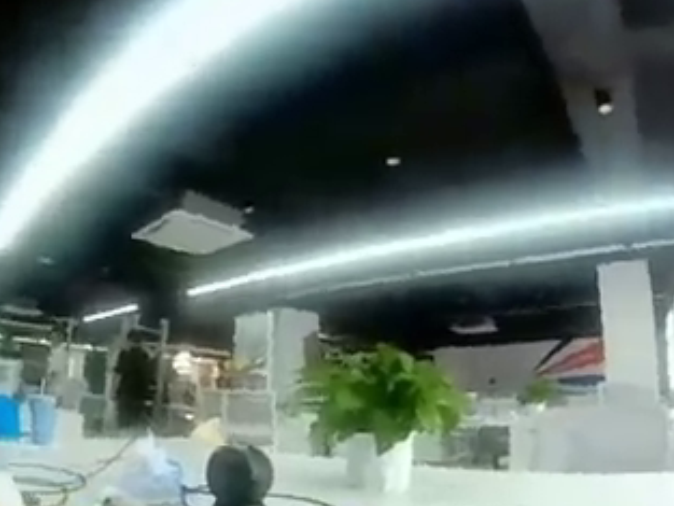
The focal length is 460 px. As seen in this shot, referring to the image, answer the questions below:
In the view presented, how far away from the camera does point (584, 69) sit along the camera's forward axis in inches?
90.39

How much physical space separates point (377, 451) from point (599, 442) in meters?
0.873

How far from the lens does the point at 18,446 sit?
0.937 meters

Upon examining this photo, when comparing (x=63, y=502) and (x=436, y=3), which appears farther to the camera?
(x=436, y=3)

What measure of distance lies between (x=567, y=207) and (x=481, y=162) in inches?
45.42

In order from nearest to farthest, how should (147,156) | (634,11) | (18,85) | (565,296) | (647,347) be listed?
(634,11) → (18,85) → (147,156) → (647,347) → (565,296)

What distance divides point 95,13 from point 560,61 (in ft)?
8.343

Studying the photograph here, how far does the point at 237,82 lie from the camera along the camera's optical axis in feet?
8.457

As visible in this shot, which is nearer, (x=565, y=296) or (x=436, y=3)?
(x=436, y=3)

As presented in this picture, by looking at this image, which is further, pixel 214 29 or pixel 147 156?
pixel 147 156

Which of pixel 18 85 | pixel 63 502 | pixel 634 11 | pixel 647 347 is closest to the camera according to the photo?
pixel 63 502

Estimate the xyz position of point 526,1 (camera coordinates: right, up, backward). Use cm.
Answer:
(95.4, 131.2, -191.2)

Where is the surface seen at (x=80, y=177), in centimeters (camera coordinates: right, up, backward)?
(-209.9, 69.2, -331.3)

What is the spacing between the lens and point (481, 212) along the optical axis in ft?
13.356

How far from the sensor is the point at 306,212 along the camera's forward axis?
13.510 feet

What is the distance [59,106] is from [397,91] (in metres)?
2.153

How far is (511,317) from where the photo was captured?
5686mm

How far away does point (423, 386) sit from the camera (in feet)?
2.911

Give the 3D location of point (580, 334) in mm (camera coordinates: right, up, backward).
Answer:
(3122, -948, -5151)

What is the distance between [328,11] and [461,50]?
0.767m

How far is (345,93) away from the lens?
106.75 inches

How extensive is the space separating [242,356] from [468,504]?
14.829ft

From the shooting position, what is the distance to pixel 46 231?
13.358ft
